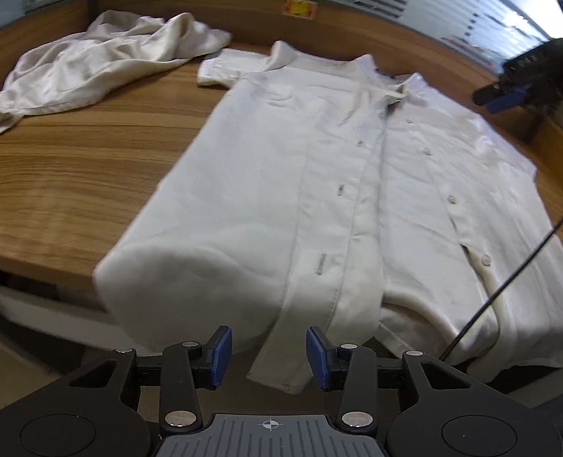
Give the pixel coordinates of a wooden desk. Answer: (53, 189)
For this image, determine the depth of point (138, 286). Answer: Around 154 mm
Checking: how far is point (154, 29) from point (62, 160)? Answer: Around 384 mm
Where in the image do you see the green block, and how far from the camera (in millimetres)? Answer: Green block not visible
